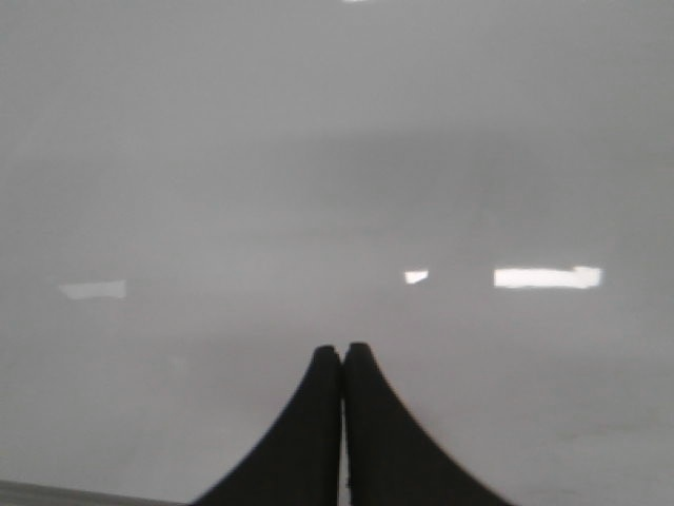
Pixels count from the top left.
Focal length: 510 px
1. The point at column 540, row 420 closer than the point at column 152, row 293? Return JSON.
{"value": true}
2. The point at column 593, row 123 closer than the point at column 27, row 151? Return JSON.
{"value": true}
3. Estimate, in the real 3D scene, the distance from the point at column 633, row 432 to the point at column 658, row 296. Measure in inches. Return JSON.
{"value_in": 1.8}
4. distance camera the point at column 633, row 432
Measure in inches. Return JSON.
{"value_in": 6.8}
5. Length of the straight line joining the point at column 540, row 420 and the point at column 589, row 214? Measure in inches. Return JSON.
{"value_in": 2.9}
6. Can you estimate how far the point at column 593, row 123 is from the point at column 27, row 151? Measure in inches. Return JSON.
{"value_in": 9.4}
